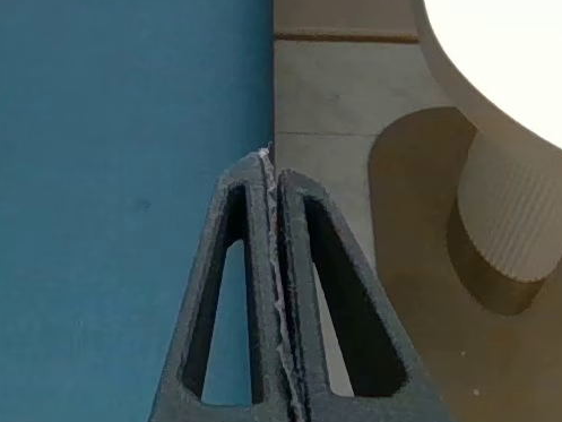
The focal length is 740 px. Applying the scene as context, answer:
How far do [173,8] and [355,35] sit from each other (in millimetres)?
853

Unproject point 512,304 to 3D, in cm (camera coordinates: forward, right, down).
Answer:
(121.2, 36.2, 14.8)

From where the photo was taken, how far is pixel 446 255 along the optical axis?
1.31 meters

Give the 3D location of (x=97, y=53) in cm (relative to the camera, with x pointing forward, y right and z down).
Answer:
(89.0, -22.6, -19.4)

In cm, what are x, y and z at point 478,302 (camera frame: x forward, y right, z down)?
(125.0, 31.9, 14.9)

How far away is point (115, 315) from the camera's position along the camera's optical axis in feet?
2.09

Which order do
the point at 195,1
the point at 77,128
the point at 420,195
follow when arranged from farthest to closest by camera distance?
the point at 420,195 → the point at 195,1 → the point at 77,128

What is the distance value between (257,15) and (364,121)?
60.7 centimetres

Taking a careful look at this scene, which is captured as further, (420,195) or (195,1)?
(420,195)

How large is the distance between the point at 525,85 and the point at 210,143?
43.5cm

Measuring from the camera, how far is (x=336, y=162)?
146.2 cm

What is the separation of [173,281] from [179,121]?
220mm

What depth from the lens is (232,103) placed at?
83.8cm

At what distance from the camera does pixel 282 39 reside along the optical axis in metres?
1.71

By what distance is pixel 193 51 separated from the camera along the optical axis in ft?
2.95

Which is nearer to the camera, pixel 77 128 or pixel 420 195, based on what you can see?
pixel 77 128

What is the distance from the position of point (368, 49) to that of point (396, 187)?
43.4cm

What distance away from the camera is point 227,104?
32.82 inches

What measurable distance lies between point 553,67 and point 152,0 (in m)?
0.67

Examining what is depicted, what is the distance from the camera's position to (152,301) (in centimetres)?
64.9

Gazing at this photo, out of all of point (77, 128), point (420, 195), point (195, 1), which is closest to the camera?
point (77, 128)

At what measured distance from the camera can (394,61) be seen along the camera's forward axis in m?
1.68
